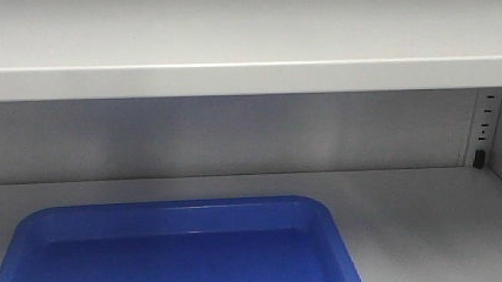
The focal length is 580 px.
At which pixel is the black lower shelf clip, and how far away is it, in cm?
(480, 154), 78.3 cm
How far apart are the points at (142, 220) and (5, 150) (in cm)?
22.8
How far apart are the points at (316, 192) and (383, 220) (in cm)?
9.1
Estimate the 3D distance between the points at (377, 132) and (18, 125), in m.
0.460
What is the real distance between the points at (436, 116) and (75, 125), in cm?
46.7
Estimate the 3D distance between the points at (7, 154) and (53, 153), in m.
0.058
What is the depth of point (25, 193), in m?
0.724
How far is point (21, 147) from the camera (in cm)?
73.1
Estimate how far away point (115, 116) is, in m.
0.724
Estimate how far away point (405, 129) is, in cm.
76.5
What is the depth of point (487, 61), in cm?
33.8
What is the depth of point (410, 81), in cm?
33.6
